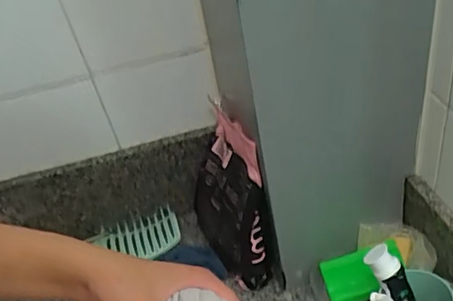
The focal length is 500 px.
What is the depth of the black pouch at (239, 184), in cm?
70.2
